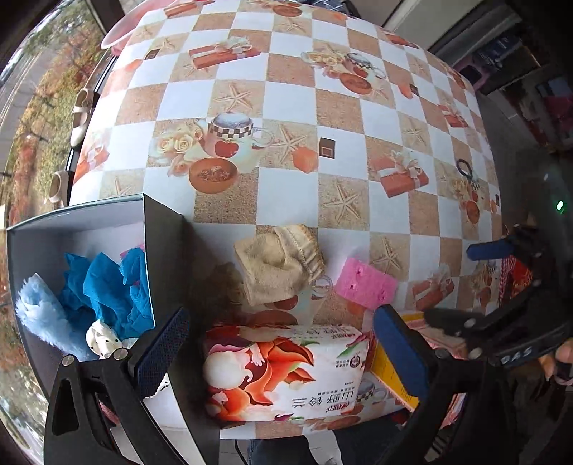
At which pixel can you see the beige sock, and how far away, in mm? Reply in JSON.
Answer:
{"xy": [281, 263], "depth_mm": 184}

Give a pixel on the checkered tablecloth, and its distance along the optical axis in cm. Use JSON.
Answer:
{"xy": [322, 107], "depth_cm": 23.4}

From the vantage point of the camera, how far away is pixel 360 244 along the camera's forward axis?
0.24 metres

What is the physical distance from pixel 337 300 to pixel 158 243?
0.19m

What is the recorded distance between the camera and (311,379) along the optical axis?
0.16m

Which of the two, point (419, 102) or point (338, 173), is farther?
point (419, 102)

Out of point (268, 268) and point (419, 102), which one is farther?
point (419, 102)

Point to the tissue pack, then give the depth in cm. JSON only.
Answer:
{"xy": [283, 372], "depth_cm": 16.1}

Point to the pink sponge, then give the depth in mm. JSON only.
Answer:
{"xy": [365, 286], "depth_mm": 218}

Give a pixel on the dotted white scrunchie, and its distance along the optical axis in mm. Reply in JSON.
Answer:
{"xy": [104, 338], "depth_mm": 115}

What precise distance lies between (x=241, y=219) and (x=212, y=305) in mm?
95

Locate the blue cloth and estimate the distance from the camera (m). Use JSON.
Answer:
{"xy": [107, 290], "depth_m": 0.141}

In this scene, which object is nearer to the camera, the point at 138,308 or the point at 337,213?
the point at 138,308

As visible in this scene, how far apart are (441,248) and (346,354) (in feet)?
0.72

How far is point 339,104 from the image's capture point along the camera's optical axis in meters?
0.24

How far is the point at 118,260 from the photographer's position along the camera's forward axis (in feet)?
0.64

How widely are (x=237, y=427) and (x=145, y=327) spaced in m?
0.20

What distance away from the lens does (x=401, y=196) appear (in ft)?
0.82

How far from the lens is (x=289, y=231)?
192 millimetres

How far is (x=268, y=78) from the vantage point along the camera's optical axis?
223 millimetres

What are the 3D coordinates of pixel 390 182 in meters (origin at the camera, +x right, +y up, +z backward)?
(0.139, 0.079, -0.248)

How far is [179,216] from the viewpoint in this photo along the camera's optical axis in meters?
0.20

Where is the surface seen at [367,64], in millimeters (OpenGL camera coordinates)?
(140, 293, -247)
